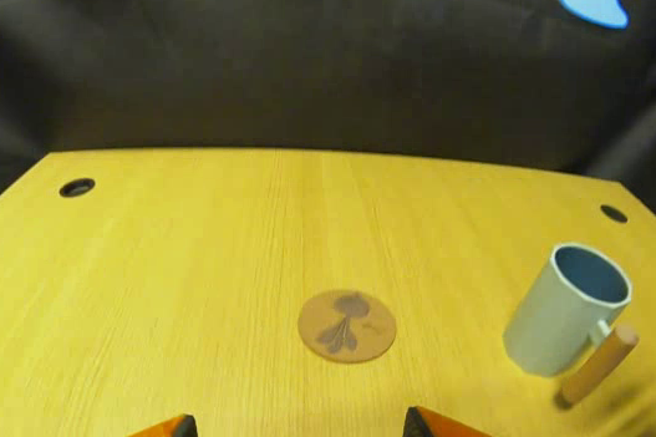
Which side of the wooden handle would you tap to send it toward the middle of the picture, left or right?
[a] right [b] left

[a]

To blur out the wooden handle for privacy, which half of the image should I blur, right or left?
[a] left [b] right

[b]

